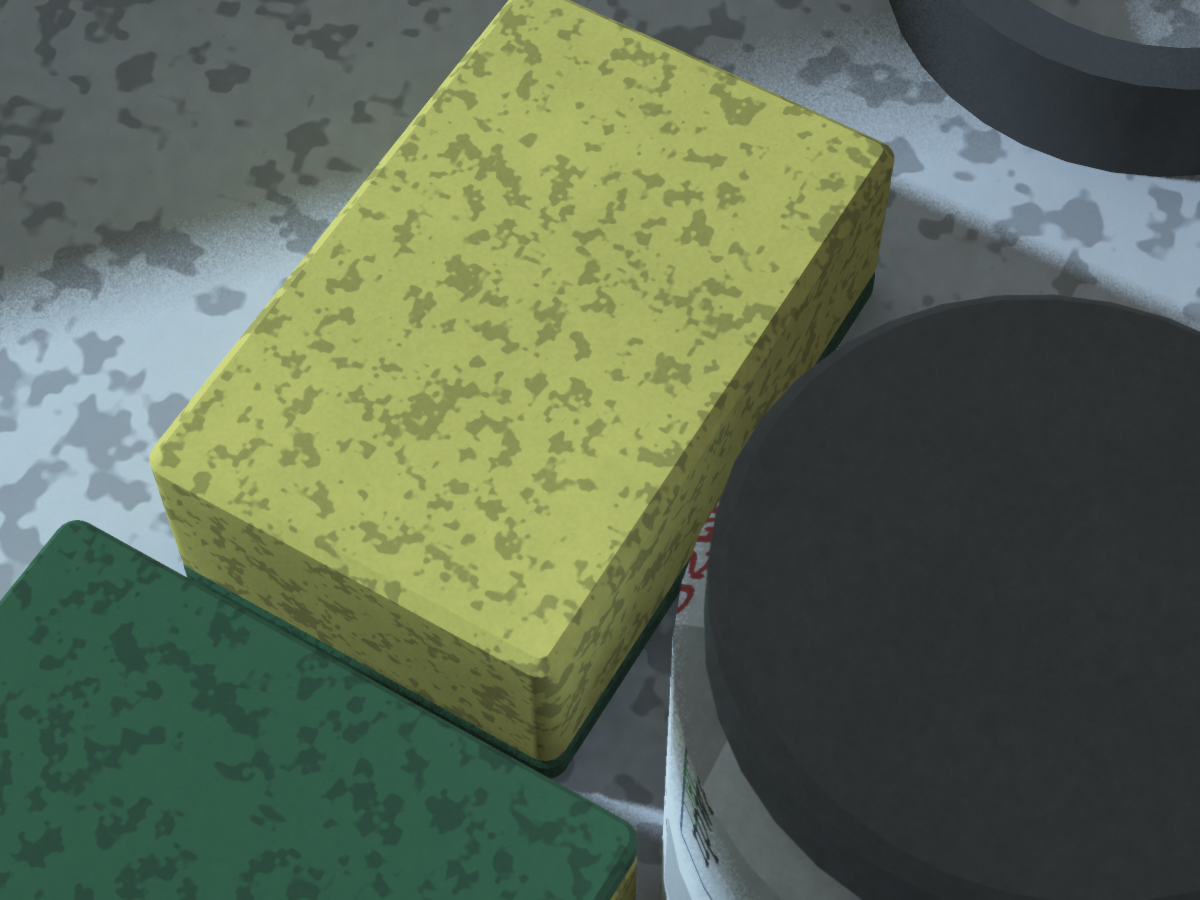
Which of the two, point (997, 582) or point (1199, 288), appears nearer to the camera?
point (997, 582)

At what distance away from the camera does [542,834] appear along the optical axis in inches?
12.66

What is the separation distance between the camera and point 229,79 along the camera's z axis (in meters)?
0.434

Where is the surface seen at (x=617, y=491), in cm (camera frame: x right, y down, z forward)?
(0.3, 0.6, 34.5)

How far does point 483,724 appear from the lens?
1.175 ft

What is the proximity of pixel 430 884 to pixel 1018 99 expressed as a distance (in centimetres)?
18.1

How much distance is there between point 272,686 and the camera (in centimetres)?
33.3

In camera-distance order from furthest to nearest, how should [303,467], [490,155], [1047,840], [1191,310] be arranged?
[1191,310] > [490,155] > [303,467] > [1047,840]

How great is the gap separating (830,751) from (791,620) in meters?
0.015

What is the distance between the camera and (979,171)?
42.3 centimetres

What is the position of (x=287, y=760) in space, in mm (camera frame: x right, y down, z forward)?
(-42, 42, 327)

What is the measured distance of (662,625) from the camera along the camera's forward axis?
0.378 meters

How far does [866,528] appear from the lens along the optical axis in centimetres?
25.9

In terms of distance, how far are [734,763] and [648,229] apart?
126mm

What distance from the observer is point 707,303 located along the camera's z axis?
14.23 inches

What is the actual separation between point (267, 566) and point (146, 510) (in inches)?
1.67

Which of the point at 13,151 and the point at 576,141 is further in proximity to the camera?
the point at 13,151
